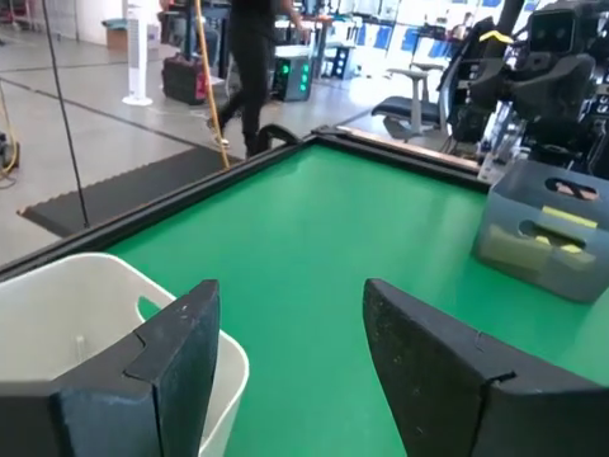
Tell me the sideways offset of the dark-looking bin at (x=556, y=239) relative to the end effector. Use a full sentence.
Measured left/right from the fingertips, the dark-looking bin at (x=556, y=239) sits 29.1cm right.

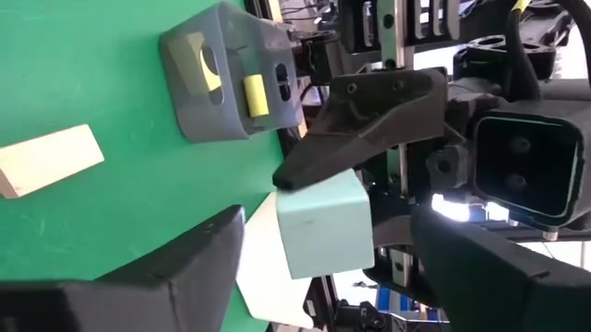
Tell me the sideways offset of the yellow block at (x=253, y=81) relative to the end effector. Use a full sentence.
Measured left/right from the fingertips, the yellow block at (x=253, y=81) sits 7.8cm left.

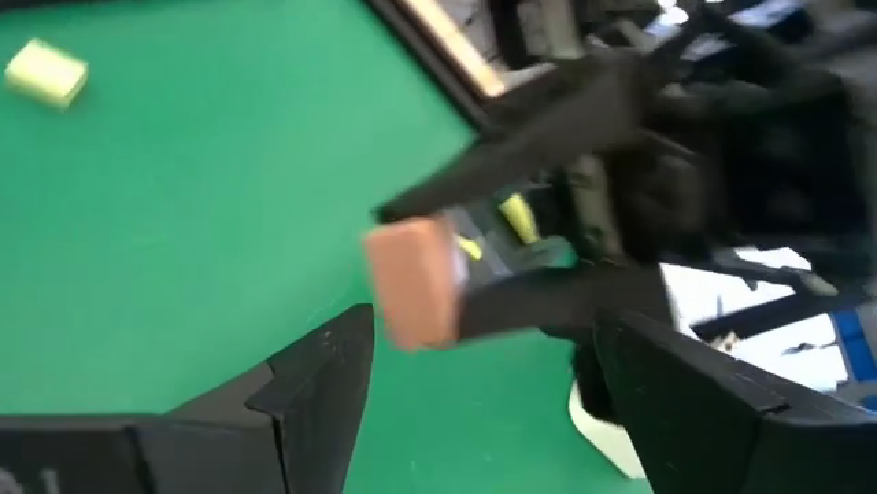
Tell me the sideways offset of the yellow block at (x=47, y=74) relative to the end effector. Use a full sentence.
Measured left/right from the fingertips, the yellow block at (x=47, y=74) sits 27.1cm left.

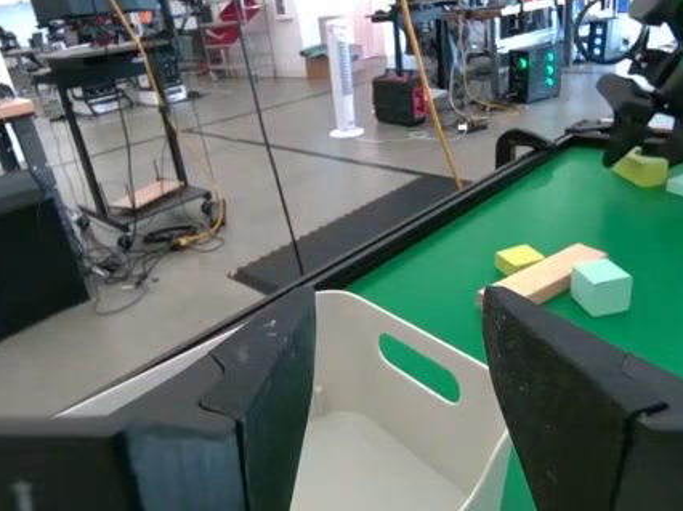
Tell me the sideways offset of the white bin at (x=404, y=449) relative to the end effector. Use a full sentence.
Measured left/right from the fingertips, the white bin at (x=404, y=449) sits 1.6cm right.

